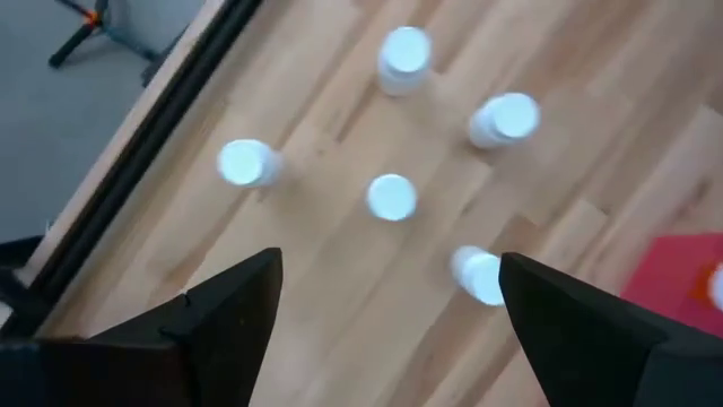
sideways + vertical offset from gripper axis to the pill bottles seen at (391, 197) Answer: 1.1 centimetres to the right, 3.6 centimetres down
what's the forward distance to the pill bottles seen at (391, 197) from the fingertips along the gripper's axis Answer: 17.8 centimetres
